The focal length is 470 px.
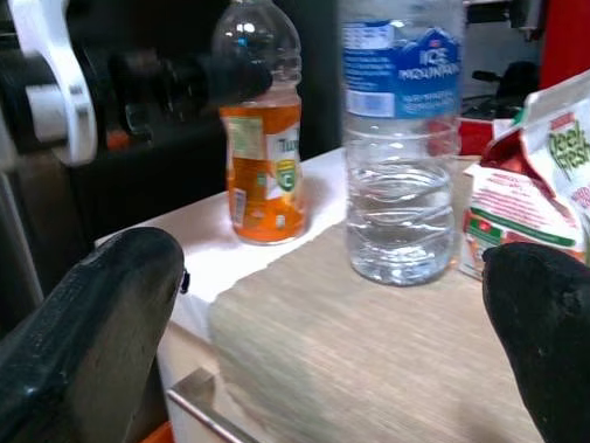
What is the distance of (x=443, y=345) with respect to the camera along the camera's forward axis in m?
0.227

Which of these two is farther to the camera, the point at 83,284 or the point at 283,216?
the point at 283,216

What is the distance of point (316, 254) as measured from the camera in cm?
31.7

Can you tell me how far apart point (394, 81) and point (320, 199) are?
20.3 centimetres

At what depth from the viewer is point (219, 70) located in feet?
0.810

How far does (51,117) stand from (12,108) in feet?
0.054

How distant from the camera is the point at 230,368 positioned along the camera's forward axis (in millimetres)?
242

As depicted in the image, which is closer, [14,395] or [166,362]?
[14,395]

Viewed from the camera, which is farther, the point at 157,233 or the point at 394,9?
the point at 394,9

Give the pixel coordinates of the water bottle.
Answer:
(402, 110)

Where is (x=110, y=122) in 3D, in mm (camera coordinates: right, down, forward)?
(-93, -50, 235)

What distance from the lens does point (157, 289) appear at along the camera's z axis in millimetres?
87

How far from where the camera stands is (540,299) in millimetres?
79

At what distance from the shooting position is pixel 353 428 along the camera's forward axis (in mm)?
194

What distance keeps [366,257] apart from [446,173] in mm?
62

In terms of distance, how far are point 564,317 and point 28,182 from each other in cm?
47.0

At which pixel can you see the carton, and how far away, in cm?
(546,186), 22.4 cm

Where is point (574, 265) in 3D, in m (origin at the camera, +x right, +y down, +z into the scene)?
(0.046, 0.007, 0.078)

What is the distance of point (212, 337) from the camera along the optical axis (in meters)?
0.253
